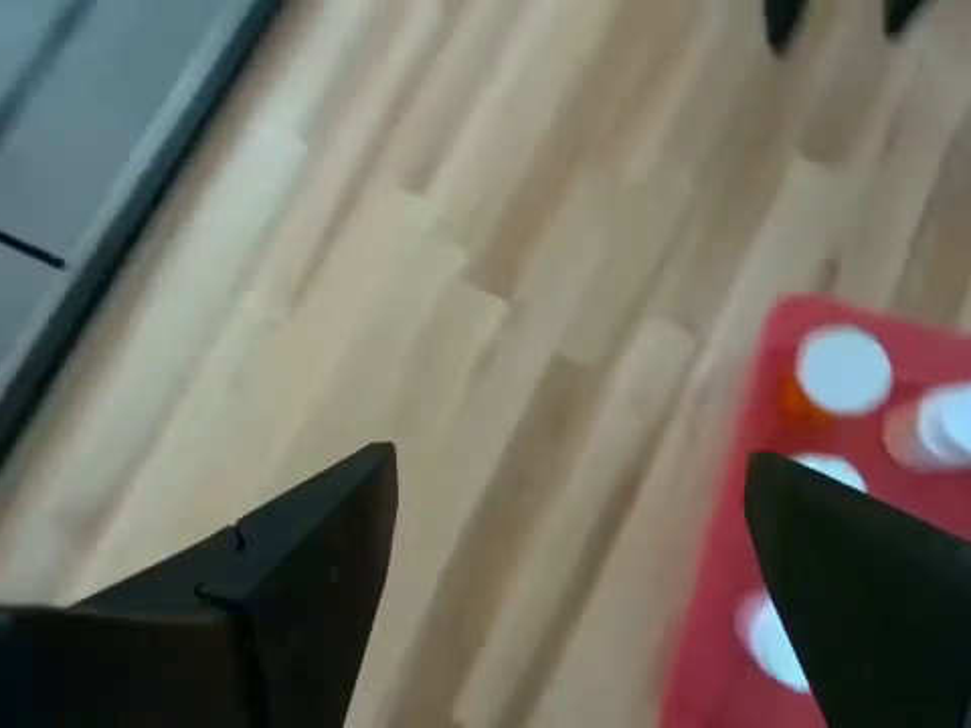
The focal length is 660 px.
The small cylindrical pill bottle at (951, 431), left of the hand or right of it? Reply in plain English.
Answer:
For the small cylindrical pill bottle at (951, 431), it's right.
The round white cap at (763, 629), left of the hand or right of it? Reply in plain English.
Answer:
For the round white cap at (763, 629), it's right.
what's the forward distance to the round white cap at (763, 629) from the fingertips along the gripper's axis
Give it in millimetres. Reply in plain English.
Answer:
About 202 millimeters, forward only.
